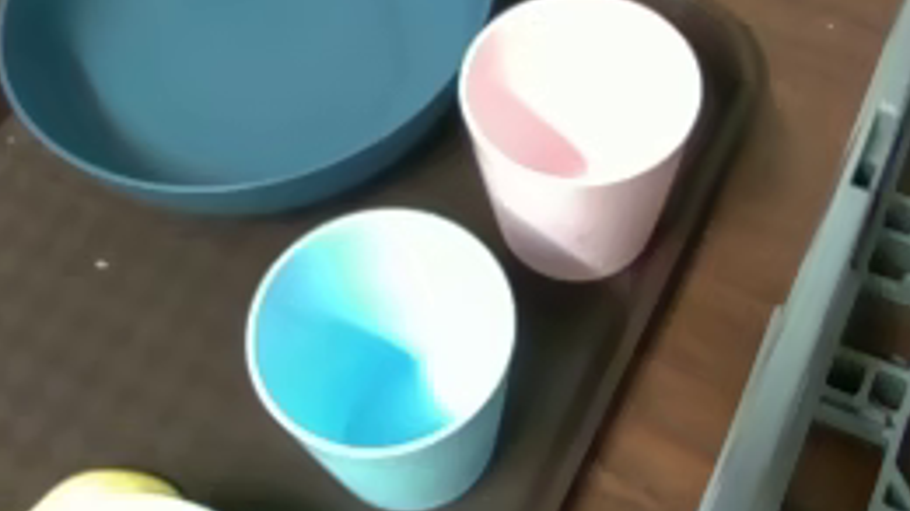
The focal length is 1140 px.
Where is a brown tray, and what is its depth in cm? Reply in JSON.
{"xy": [26, 362], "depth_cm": 42.2}
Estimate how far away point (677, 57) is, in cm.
35.9
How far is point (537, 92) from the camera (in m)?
0.389
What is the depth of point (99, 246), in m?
0.447
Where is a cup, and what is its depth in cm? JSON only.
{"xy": [383, 323], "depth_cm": 36.6}
